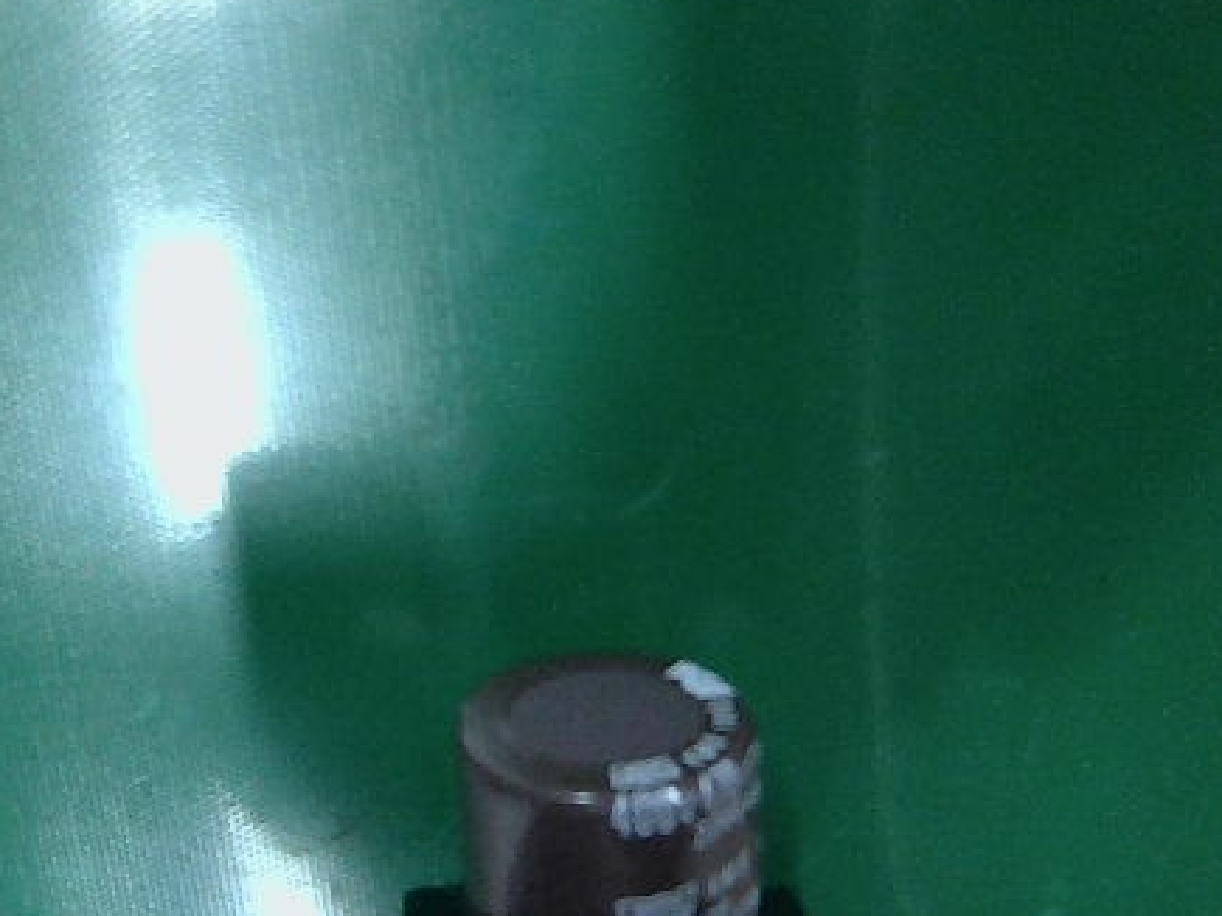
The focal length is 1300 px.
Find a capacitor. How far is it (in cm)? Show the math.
Position in the image: (611, 765)
Edge pixels: (470, 913), (757, 913)
Size in pixels = 757 - 470 = 287 px
Actual size ≈ 2.9 cm
Depth = focal length · actual size / size in pixels = 1300 · 2.9 / 287 = 13.1 cm
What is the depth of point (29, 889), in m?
0.175
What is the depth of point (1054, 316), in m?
0.157
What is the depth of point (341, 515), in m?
0.162
